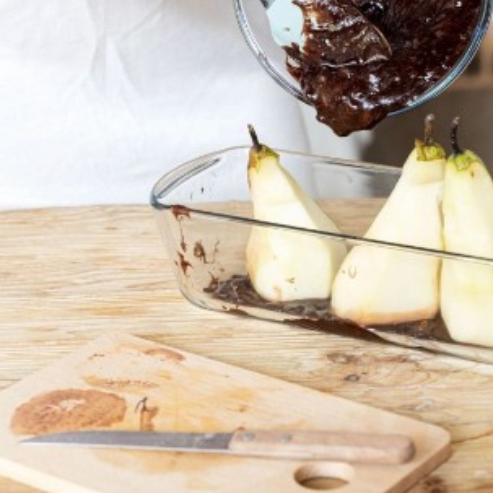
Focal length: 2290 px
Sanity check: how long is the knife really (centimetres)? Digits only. 21
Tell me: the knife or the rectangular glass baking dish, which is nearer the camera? knife
